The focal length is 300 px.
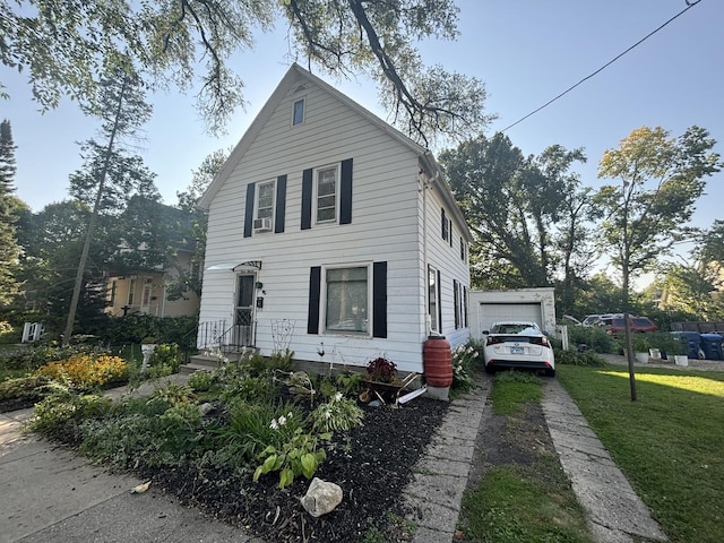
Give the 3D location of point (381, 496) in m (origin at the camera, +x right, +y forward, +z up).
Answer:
(0.18, 2.69, -2.01)

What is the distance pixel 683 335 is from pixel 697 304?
14767 millimetres

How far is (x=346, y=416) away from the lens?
4.26m

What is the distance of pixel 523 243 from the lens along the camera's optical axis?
23.0 m

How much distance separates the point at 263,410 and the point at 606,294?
1114 inches

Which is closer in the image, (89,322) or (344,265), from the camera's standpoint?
(344,265)

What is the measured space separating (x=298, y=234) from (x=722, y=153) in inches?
1085

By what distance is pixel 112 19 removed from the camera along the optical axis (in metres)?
6.31

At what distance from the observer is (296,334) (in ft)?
24.0

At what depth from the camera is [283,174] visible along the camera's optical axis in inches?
324

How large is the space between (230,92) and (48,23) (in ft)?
14.8

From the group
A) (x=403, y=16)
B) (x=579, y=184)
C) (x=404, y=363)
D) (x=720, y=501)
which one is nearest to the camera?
(x=720, y=501)

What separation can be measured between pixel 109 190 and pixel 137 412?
1544 centimetres

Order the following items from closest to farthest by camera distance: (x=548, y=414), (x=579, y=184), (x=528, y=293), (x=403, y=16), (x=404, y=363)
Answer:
(x=548, y=414)
(x=404, y=363)
(x=403, y=16)
(x=528, y=293)
(x=579, y=184)

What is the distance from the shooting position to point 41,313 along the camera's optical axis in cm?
1412

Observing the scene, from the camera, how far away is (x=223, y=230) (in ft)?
29.9

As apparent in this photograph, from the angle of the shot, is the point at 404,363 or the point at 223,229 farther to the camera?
the point at 223,229

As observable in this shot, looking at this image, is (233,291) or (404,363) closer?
(404,363)

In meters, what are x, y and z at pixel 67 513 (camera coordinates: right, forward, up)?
(-2.51, 2.55, -2.06)

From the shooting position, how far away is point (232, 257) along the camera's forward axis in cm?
880

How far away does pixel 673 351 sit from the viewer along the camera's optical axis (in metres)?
10.7

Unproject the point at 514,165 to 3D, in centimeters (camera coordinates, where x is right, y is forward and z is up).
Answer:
(1102, 2172, 766)

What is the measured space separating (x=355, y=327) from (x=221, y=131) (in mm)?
8165
